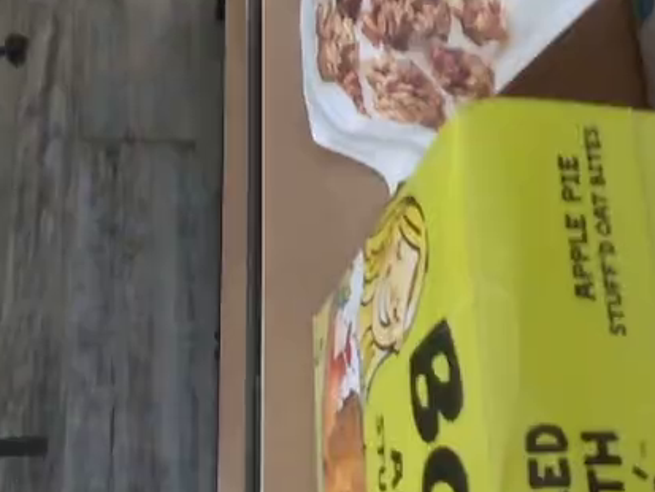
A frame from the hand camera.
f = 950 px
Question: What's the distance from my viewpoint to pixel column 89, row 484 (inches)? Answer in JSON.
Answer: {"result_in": 38.4}

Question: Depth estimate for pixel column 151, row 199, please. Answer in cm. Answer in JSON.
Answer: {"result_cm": 109.7}

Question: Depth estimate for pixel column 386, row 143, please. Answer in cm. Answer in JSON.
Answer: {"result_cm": 31.7}

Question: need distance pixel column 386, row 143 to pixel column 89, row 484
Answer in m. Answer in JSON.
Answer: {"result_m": 0.758}

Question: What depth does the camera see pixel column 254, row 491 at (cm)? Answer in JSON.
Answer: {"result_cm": 32.4}

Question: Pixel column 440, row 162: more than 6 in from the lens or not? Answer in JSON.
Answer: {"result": true}

